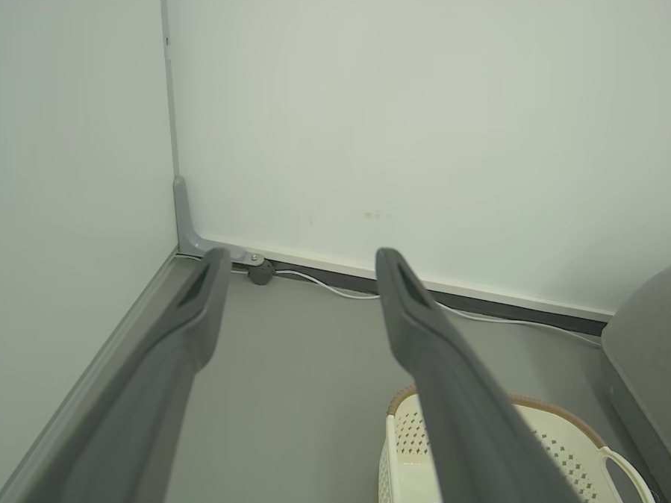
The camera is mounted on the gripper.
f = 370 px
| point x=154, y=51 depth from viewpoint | 51.4 centimeters |
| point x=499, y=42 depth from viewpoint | 55.6 centimeters |
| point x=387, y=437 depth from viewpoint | 40.1 centimeters |
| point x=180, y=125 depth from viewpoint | 62.8 centimeters |
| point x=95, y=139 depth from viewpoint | 41.0 centimeters |
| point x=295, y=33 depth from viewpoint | 55.1 centimeters |
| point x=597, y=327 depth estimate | 83.0 centimeters |
